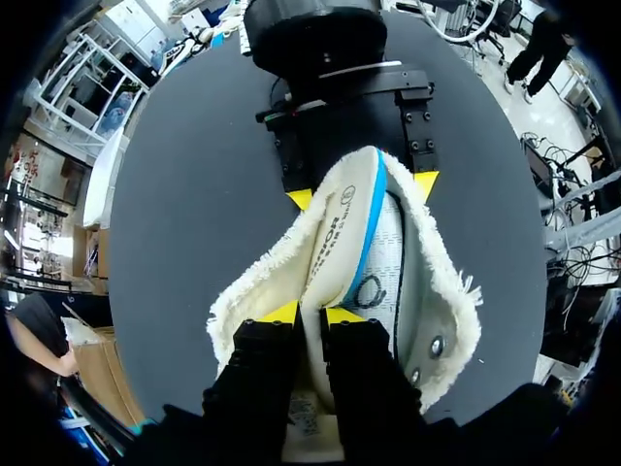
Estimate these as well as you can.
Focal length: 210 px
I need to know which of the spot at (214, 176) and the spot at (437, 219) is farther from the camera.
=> The spot at (214, 176) is the farther one.
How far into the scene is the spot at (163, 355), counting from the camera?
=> The depth is 18.7cm.
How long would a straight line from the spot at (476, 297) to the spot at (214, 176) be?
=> Somewhere around 29.7cm.
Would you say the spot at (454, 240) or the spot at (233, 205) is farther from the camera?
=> Probably the spot at (233, 205).
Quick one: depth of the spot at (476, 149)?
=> 15.5cm from the camera.
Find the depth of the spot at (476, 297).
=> It's roughly 13.3cm from the lens.
